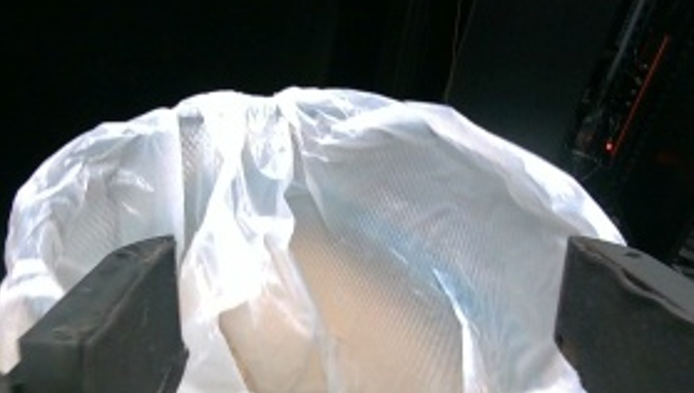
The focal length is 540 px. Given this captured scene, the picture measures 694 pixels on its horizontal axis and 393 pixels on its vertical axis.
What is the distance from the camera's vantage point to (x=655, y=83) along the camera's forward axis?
1.908m

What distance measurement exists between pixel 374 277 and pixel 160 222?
5.59 inches

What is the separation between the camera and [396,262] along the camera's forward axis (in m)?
0.340

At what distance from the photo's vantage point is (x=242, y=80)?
53.59 inches

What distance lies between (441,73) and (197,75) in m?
0.771

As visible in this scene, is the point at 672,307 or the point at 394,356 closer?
the point at 672,307

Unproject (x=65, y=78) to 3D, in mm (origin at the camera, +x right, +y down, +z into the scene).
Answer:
(-561, -236, 1064)

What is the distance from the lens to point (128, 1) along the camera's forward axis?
1.077m

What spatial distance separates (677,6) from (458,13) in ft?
2.553

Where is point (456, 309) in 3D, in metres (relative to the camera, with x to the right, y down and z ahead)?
(0.064, 0.067, 0.319)

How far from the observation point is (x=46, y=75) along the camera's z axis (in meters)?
1.034

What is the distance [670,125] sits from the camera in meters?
1.784

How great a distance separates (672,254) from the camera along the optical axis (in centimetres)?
161.8

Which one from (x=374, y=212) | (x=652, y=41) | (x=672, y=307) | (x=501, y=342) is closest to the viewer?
(x=672, y=307)

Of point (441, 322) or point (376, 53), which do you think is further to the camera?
point (376, 53)

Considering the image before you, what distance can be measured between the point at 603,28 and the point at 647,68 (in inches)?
22.08

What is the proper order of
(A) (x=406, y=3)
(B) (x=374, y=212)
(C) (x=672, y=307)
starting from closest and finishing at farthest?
(C) (x=672, y=307) < (B) (x=374, y=212) < (A) (x=406, y=3)

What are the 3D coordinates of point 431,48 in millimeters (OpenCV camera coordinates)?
(246, -432, 1632)

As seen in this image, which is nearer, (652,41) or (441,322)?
(441,322)

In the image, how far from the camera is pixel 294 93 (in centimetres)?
31.6

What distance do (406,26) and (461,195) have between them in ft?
4.353

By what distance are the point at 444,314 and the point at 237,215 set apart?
137mm

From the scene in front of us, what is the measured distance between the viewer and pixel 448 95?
1.676m
